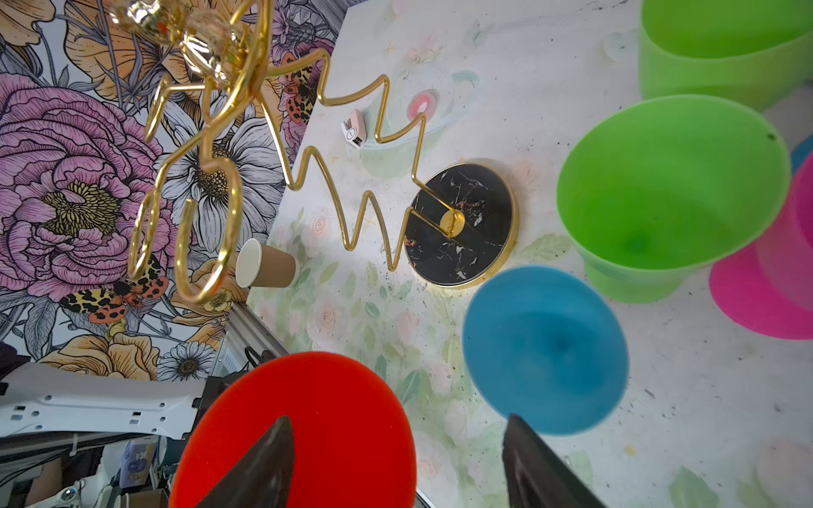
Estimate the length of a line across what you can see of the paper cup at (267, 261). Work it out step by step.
Actual span: about 7.3 cm
Edges: (267, 245), (267, 286)
Apparent span = 286 - 245 = 41 px
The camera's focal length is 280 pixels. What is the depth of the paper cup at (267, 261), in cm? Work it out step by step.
Distance from the camera = focal length * actual span / apparent span = 280 * 7.3 / 41 = 49.9 cm
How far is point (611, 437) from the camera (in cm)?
25.4
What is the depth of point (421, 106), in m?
0.462
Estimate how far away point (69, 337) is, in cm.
53.5
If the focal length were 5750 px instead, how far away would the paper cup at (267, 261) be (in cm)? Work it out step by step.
Distance from the camera = focal length * actual span / apparent span = 5750 * 7.3 / 41 = 1023.8 cm
